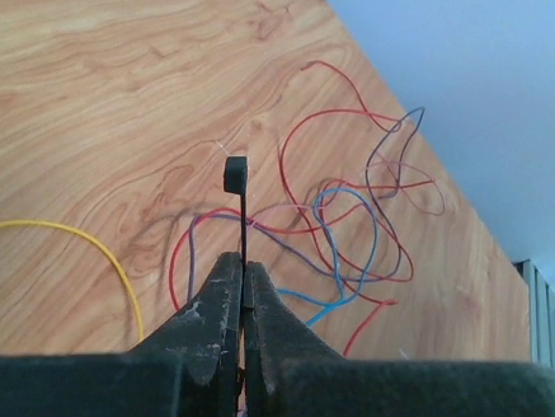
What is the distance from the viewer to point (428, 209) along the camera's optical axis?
0.501 meters

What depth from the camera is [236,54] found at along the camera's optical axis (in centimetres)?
36.2

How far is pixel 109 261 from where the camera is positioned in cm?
21.4

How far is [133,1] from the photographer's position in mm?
299

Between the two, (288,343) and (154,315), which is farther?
(154,315)

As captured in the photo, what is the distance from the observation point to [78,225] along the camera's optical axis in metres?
0.210

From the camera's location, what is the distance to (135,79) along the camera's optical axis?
273 mm

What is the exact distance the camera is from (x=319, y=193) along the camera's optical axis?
14.34 inches

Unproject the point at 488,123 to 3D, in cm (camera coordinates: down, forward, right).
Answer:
(-10.1, 60.7, 25.0)

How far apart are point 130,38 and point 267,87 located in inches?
4.70

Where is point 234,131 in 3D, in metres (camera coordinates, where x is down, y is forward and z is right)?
(-0.050, 0.321, -0.028)

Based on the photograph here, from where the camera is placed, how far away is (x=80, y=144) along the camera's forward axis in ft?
0.747

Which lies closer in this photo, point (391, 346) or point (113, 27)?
point (113, 27)

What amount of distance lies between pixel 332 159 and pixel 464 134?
294 mm

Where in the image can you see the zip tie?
[235, 174]

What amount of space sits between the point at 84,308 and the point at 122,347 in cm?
2.3

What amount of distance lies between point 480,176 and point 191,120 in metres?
0.465

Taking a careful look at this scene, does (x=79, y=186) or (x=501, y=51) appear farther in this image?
(x=501, y=51)
